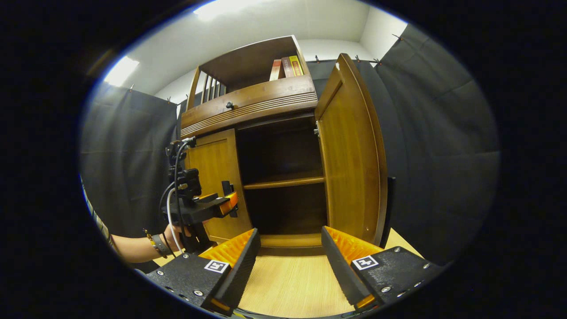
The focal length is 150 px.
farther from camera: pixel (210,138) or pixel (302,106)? Pixel (210,138) sits farther back.
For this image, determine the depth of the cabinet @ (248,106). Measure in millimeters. Maybe 456 millimeters.
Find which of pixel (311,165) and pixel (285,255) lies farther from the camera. Pixel (311,165) is deeper.
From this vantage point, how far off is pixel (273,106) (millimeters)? Around 436 millimeters.
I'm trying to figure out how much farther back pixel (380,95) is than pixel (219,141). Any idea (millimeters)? Close to 314 millimeters.
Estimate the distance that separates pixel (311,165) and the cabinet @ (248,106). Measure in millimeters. They're about 520 millimeters apart.
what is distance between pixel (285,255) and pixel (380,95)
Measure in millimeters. Straight line: 1360 millimeters.
